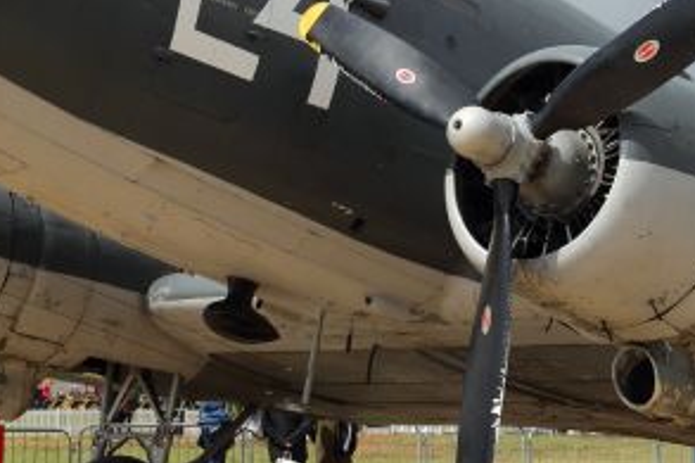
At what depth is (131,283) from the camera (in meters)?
12.6

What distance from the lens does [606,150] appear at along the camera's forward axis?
816 cm

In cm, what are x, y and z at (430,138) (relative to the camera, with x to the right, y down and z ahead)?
(55, -62, 935)

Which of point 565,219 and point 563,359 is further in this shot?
point 563,359

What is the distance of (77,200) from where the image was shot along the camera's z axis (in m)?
8.72

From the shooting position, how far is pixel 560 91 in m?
7.67

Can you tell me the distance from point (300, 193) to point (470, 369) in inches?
65.1

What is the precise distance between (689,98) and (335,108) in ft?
7.17

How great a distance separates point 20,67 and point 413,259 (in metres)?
2.98

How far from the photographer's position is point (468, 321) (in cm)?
976

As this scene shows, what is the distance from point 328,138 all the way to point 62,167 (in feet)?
5.39

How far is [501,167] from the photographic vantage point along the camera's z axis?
7.72m

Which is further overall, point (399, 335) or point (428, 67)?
point (399, 335)

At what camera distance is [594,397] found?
11.1 metres

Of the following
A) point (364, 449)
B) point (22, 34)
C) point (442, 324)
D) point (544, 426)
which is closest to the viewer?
point (22, 34)

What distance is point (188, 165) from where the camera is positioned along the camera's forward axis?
333 inches

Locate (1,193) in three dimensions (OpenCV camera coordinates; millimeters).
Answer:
(-3030, -335, 12483)

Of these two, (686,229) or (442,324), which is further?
(442,324)

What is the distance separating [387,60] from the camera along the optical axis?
811 cm

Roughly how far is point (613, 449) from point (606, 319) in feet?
102

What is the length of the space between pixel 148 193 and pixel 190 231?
19.2 inches

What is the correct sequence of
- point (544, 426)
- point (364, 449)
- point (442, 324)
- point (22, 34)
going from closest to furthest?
point (22, 34) < point (442, 324) < point (544, 426) < point (364, 449)

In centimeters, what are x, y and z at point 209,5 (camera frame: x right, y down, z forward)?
(-81, -132, 828)
